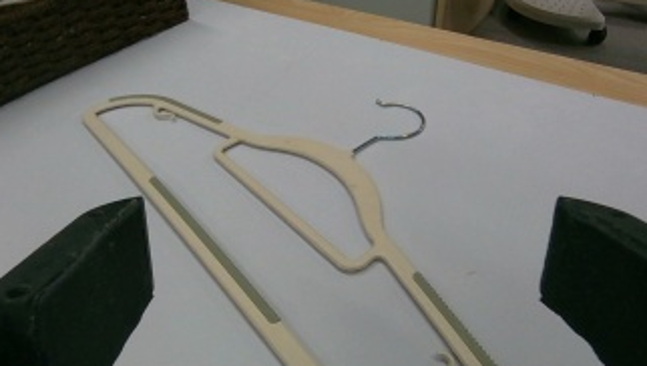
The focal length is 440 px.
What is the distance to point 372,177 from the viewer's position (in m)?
0.303

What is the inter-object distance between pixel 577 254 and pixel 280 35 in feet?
1.450

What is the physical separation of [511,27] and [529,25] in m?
0.079

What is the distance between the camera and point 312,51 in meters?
0.446

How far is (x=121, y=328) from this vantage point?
0.078 metres

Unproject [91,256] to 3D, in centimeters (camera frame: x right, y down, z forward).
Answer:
(-3.8, 1.2, 6.9)

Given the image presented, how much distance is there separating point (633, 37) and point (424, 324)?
6.446 feet

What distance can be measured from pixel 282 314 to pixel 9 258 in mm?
179

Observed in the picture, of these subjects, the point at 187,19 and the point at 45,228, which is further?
the point at 187,19

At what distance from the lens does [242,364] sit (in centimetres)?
21.0

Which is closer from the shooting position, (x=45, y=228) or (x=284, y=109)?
(x=45, y=228)

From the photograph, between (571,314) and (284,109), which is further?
(284,109)

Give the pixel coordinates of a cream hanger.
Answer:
[304,218]

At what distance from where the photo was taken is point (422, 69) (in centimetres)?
40.8

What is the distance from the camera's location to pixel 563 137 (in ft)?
1.070

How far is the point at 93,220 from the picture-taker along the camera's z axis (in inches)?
3.07

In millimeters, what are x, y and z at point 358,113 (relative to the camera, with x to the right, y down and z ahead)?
(28, -57, 361)

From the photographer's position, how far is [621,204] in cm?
27.6
